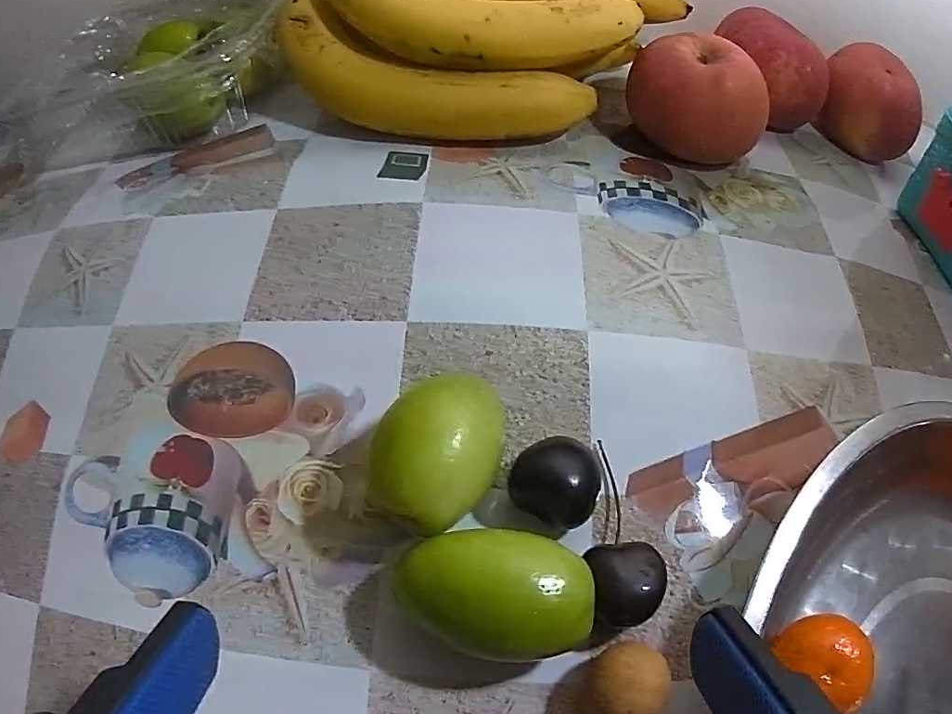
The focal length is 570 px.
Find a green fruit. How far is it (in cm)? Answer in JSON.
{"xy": [504, 596], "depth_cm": 14.3}
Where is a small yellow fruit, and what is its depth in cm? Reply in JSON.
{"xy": [627, 680], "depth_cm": 14.1}
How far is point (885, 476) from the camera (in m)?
0.164
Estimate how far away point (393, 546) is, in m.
0.180
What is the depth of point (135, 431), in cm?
19.9
